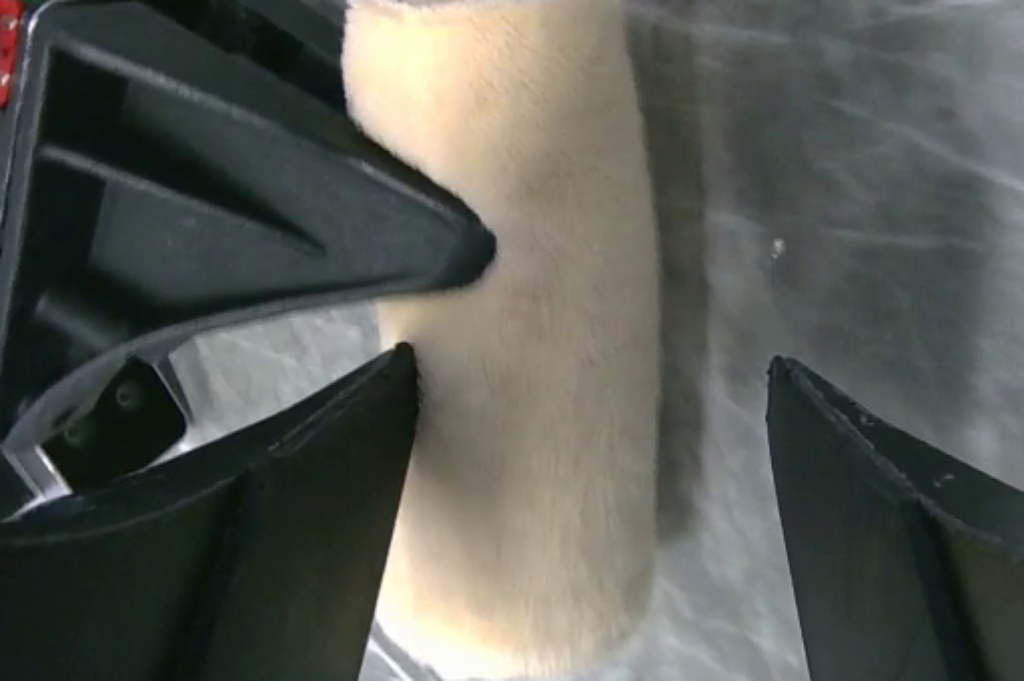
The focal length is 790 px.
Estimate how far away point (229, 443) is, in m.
0.097
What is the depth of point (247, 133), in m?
0.136
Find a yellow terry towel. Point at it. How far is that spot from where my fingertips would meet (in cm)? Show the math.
Where the fingertips would meet: at (591, 369), depth ≈ 14.9 cm
Yellow terry towel: at (497, 91), depth ≈ 12.8 cm
Ahead = object depth - fingertip depth = 12.8 - 14.9 = -2.1 cm
Right of the fingertips ≈ -1.4 cm
Down from the fingertips ≈ -4.8 cm
Straight-line distance = √(ahead² + right² + down²) = √((-2.1)² + (-1.4)² + (-4.8)²) = 5.4 cm
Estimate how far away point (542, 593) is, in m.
0.148
